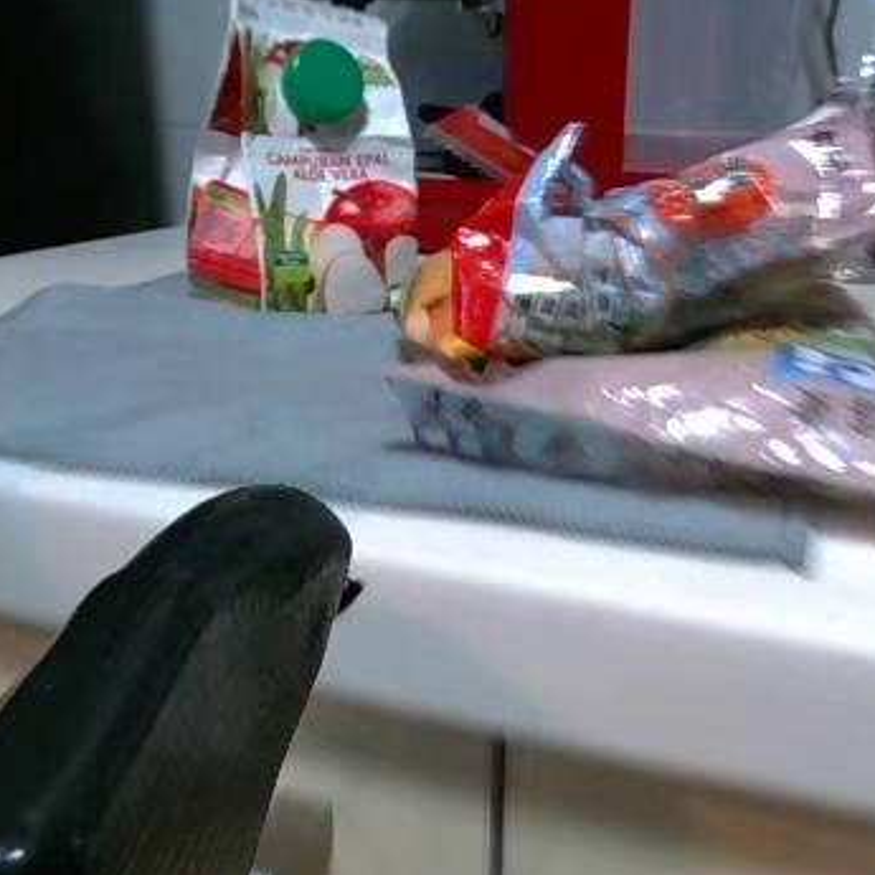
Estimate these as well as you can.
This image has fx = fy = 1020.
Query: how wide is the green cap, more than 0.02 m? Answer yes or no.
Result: yes
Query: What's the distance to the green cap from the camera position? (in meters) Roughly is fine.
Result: ~0.40 m
